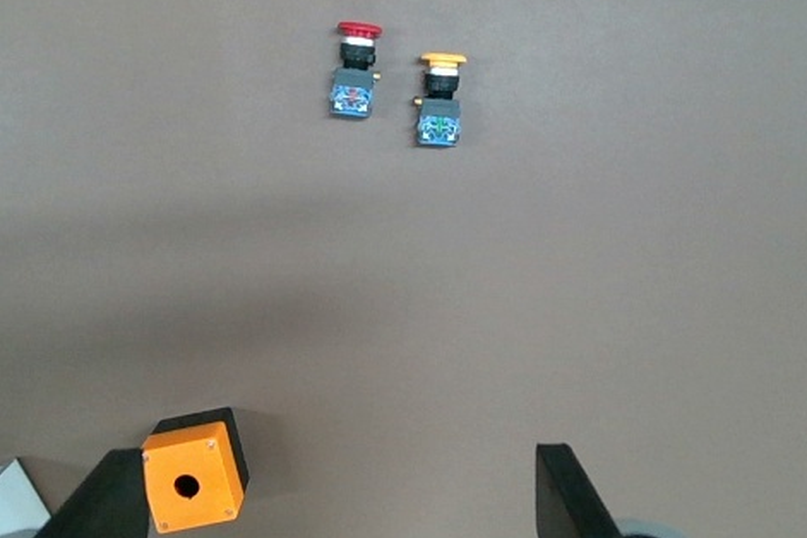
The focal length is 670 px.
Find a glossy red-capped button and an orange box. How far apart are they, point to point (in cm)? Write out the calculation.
Glossy red-capped button: pixel (355, 29), depth ≈ 54.5 cm
Orange box: pixel (196, 470), depth ≈ 56.5 cm
Difference in the image plane ≈ 39.6 cm
Depth difference = 56.5 − 54.5 = 2.0 cm
Straight-line distance = √(difference in the image plane² + depth difference²) = √(39.6² + 2.0²) = 39.7 cm
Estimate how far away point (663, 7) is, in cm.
57.1
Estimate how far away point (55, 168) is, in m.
0.587
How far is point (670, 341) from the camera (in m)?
0.617
